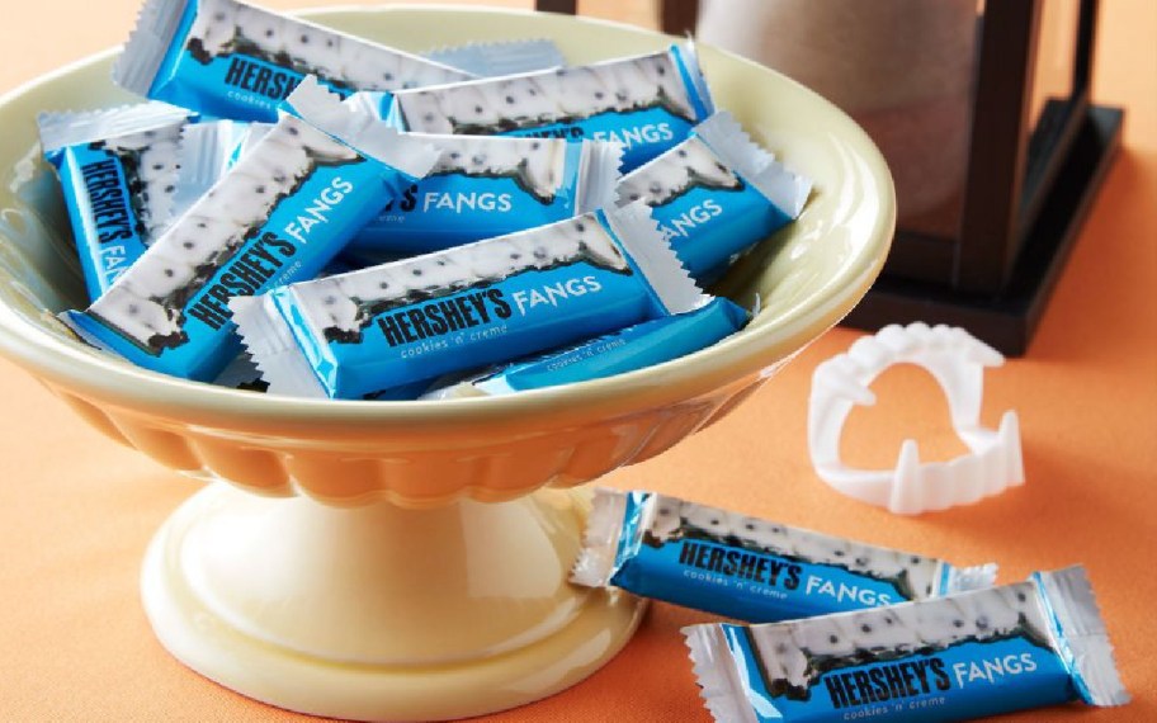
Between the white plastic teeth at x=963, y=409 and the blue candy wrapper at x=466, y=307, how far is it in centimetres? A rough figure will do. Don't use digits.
eighteen centimetres
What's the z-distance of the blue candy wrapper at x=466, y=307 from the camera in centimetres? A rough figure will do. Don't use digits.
fifty-one centimetres
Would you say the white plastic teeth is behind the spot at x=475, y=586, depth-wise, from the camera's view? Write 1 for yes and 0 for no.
1
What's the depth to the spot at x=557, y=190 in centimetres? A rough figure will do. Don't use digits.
fifty-four centimetres
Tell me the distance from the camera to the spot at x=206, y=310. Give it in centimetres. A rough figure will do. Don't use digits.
fifty-two centimetres
